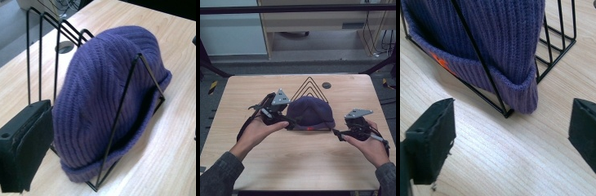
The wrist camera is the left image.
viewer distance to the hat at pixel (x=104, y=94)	16.7 cm
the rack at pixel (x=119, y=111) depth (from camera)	16.8 cm
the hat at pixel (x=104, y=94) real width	18.9 cm
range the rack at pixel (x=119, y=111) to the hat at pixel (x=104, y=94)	2.1 cm
